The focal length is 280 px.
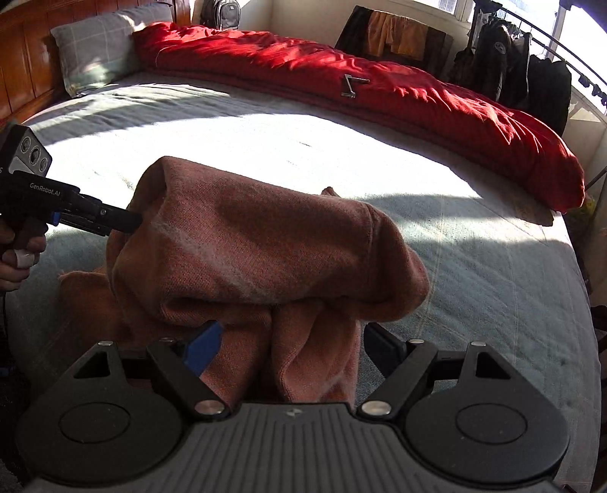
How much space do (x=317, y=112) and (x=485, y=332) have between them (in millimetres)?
658

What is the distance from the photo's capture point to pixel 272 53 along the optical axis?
0.768 metres

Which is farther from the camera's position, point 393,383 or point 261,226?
point 261,226

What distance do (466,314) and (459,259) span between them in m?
0.107

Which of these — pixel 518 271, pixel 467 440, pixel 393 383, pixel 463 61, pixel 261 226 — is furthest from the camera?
pixel 463 61

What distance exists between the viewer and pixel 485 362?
0.240ft

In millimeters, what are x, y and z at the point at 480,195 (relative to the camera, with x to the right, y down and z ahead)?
(442, -156, 555)

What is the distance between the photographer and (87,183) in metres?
0.425

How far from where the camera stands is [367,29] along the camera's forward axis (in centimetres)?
124.9

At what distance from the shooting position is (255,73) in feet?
2.433

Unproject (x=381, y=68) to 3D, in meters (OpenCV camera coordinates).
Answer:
(0.307, -0.671, 0.789)

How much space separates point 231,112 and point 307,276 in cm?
64.6

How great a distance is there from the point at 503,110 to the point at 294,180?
979 millimetres

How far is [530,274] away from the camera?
1.393 feet

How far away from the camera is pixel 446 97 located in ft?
2.071

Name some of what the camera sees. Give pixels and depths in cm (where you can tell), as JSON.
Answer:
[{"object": "grey pillow", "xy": [95, 42]}, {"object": "long red duvet", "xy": [379, 87], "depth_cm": 66.5}, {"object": "orange-brown knit sweater", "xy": [266, 243]}, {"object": "grey bedspread", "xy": [474, 273], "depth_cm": 40.0}]

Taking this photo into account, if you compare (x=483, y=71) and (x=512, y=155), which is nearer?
(x=512, y=155)

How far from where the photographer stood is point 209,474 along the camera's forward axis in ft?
0.123
